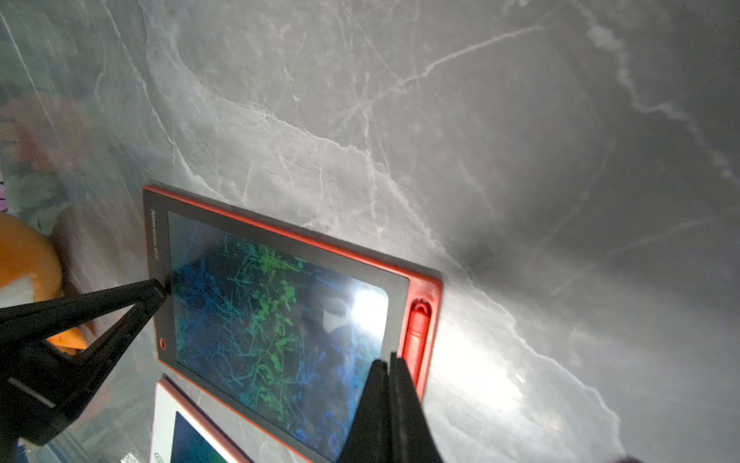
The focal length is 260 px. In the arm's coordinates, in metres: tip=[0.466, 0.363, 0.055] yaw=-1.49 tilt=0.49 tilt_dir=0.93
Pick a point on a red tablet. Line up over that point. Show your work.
Red tablet: pixel (260, 320)
Where the gripper would land: (401, 329)
Offset right in the image ≈ -0.091 m
Offset up in the image ≈ -0.015 m (measured in the arm's xy plane; from this camera angle, the point appears above the landing spot)
Image right, in the arm's axes = (cos(yaw), sin(yaw)) = (cos(-1.49), sin(-1.49)) = (0.081, -0.997)
Image up, in the arm's axes = (-sin(yaw), cos(yaw)) = (0.997, 0.081)
Move = offset right * image right + offset up * image up = -0.091 * (0.081, -0.997) + (-0.015) * (0.997, 0.081) = (-0.022, 0.090) m
New position = tip + move = (0.466, 0.363) + (-0.022, 0.090) = (0.444, 0.453) m
Distance to move = sqrt((-0.022)^2 + 0.090^2) = 0.093 m
Lined up before the move (within 0.02 m)? 0.093 >= 0.02, so no
